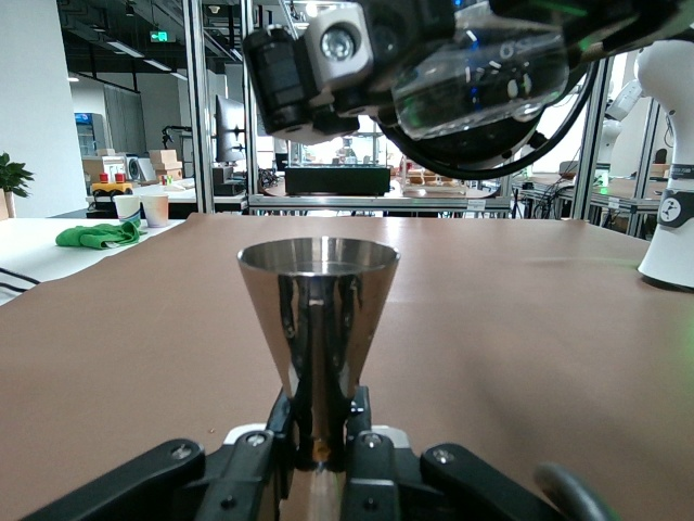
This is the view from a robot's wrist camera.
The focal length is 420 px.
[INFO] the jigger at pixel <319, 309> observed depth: 10.1cm
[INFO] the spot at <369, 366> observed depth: 40.8cm
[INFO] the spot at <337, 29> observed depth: 16.4cm
